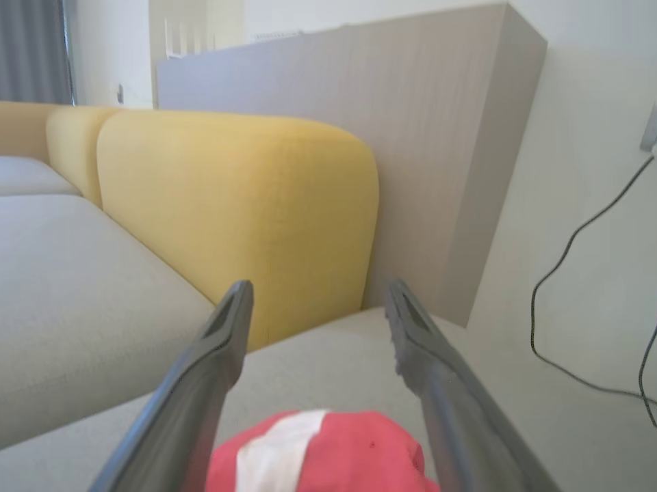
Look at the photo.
Query: Does the gap between the lens and the garment at <322, 454> exceed 3 in? Return JSON.
Result: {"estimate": true}
Query: Is the spot at <298, 454> nearer to the point the photo was taken from than the spot at <499, 303>? Return JSON.
Result: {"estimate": true}
Query: Could you tell me how far apart the garment at <322, 454> and the spot at <538, 260> really are in inches? A rough figure will do. Return JSON.
Result: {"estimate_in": 31}
Query: So how far away from us is the spot at <441, 254> in this picture in inches? A rough figure will do. Return JSON.
Result: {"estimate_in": 27}
Query: distance camera the spot at <139, 179>
Use inches. A rough figure will do. Return JSON.
Result: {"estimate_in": 36}
Query: Judge whether the spot at <200, 74> lies more than 40 in away from the camera. Return JSON.
Result: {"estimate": true}
Query: Which is further into the scene, the spot at <47, 125> or the spot at <538, 260>? Return JSON.
Result: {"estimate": "spot at <47, 125>"}
